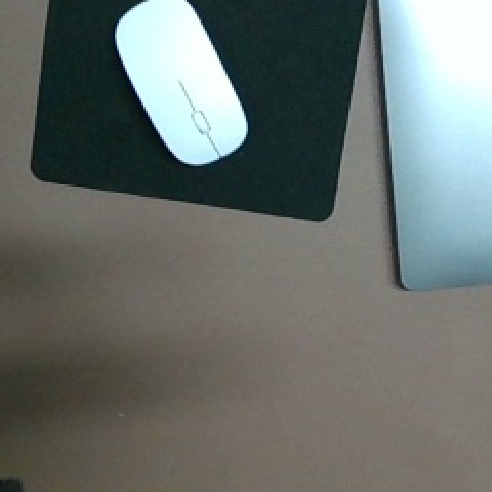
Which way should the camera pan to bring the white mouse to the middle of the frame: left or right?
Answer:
left
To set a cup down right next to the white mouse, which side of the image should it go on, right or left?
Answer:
left
